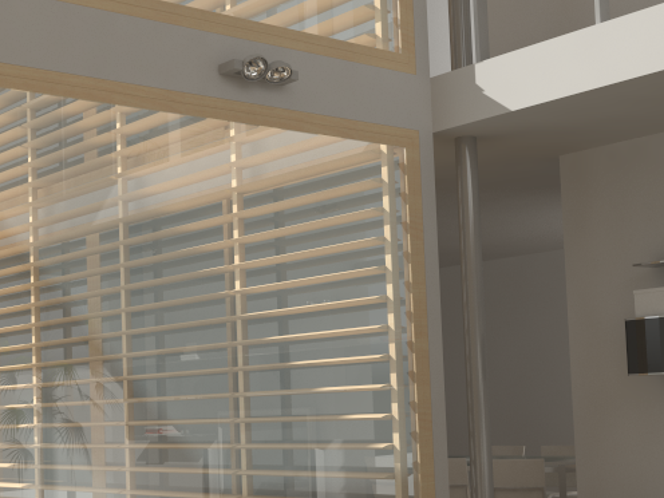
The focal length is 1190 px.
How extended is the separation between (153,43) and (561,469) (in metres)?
4.49

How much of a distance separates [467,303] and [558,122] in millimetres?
1079

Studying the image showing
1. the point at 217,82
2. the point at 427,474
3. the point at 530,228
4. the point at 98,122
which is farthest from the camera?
the point at 530,228

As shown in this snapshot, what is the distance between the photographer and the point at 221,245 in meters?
5.46

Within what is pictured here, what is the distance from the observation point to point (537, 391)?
1212cm

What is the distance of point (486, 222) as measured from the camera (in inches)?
388

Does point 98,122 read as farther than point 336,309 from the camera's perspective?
No

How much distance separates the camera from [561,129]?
251 inches

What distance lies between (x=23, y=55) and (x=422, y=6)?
2.33 meters

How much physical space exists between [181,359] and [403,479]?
4.65 ft

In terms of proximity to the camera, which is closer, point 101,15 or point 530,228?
point 101,15

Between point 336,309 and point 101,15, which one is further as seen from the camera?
point 336,309

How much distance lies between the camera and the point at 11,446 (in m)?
4.74

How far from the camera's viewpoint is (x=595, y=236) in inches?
270

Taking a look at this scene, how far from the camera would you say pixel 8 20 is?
4960mm

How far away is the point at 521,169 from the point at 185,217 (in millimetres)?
2859

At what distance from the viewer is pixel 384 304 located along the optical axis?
6.03 meters

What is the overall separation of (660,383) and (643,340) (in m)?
0.40

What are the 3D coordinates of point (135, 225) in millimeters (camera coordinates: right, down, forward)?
(-832, -97, 5203)

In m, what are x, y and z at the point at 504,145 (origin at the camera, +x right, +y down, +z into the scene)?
(0.98, -0.59, 6.76)

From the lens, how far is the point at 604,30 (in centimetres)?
550

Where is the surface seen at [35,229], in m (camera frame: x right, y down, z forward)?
(-1.18, -0.07, 4.92)

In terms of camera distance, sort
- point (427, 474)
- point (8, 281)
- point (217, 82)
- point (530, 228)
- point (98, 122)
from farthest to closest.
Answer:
point (530, 228) > point (427, 474) > point (217, 82) > point (98, 122) > point (8, 281)
